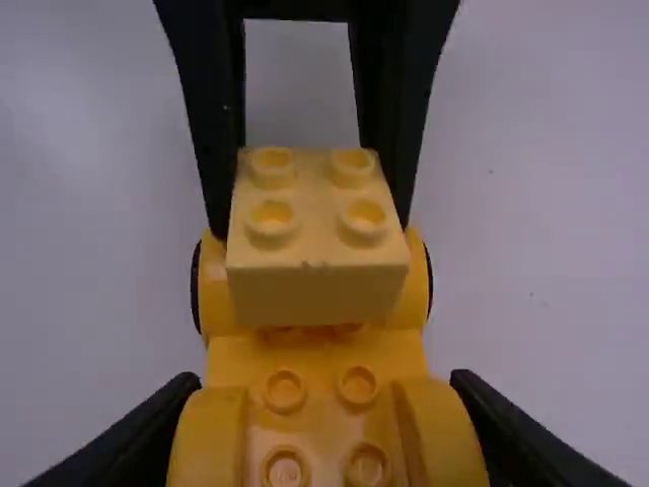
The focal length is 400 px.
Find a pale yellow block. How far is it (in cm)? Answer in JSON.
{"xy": [316, 289], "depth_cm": 7.2}
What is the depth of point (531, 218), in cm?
15.6
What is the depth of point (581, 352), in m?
0.121
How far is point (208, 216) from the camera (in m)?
0.082
